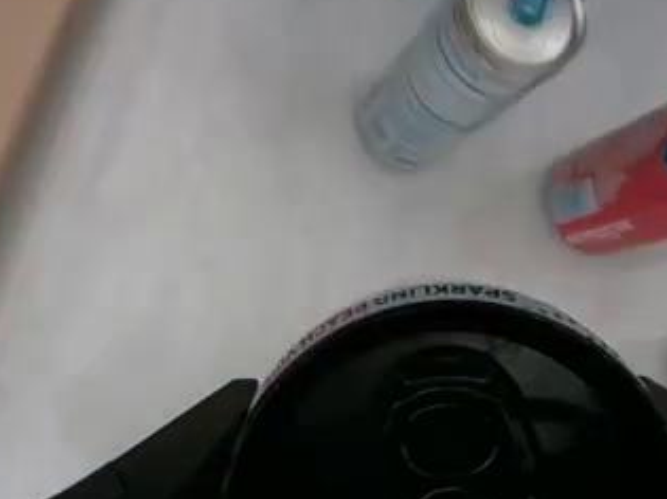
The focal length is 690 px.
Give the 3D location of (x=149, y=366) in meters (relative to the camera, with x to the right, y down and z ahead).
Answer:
(-0.088, 0.056, 0.327)

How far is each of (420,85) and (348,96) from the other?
84mm

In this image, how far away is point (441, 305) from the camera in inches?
3.20

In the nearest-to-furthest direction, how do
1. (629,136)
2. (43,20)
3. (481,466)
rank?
(481,466), (43,20), (629,136)

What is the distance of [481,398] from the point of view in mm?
80

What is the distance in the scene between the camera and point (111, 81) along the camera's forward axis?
344mm

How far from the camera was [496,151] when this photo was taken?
1.298ft

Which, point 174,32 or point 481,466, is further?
point 174,32

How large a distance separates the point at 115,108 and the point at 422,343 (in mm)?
297

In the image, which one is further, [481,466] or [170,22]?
[170,22]

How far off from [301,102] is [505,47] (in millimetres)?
141

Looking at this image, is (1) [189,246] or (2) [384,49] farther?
(2) [384,49]

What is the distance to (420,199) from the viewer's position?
1.241 feet

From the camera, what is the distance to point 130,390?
0.323 metres

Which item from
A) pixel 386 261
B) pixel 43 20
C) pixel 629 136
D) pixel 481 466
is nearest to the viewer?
pixel 481 466

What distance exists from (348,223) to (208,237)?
7.3cm

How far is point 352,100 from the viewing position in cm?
37.7

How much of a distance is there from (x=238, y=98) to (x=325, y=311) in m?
0.119

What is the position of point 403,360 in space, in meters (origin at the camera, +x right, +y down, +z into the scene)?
(0.008, 0.013, 0.081)

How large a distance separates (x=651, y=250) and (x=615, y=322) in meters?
0.053

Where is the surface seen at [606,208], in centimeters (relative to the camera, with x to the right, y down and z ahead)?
(13.8, -2.1, 34.3)

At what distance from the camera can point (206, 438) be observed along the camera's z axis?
0.082 meters

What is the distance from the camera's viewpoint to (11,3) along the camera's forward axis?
293 millimetres
